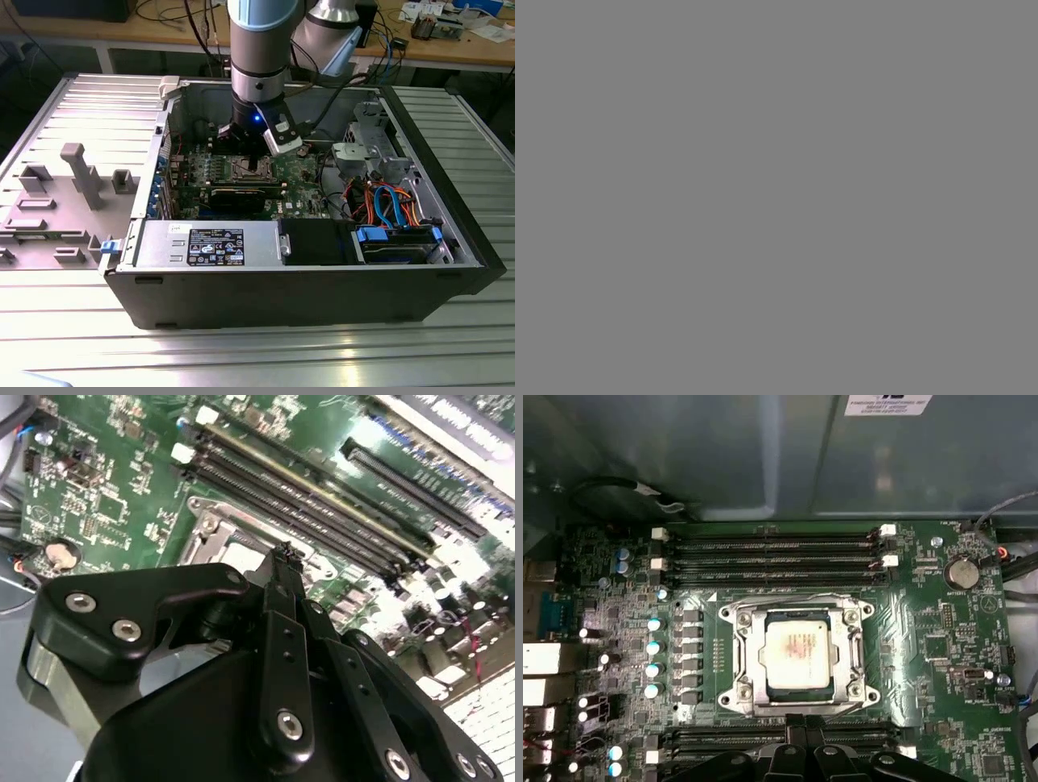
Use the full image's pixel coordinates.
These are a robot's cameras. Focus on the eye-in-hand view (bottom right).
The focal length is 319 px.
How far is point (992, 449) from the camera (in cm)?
14.6
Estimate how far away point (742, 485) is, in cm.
18.3
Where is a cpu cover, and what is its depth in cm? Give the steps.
Pixel: (748, 661)
Edge pixels: (733, 659), (862, 652)
Size in the image = √((862 − 733)² + (659 − 652)²) = 129 px
Real size ≈ 8.2 cm
Distance = focal length × real size / size in the image = 319 × 8.2 / 129 = 20.3 cm
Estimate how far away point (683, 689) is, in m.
0.202
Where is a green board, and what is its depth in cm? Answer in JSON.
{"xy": [941, 661], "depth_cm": 20.9}
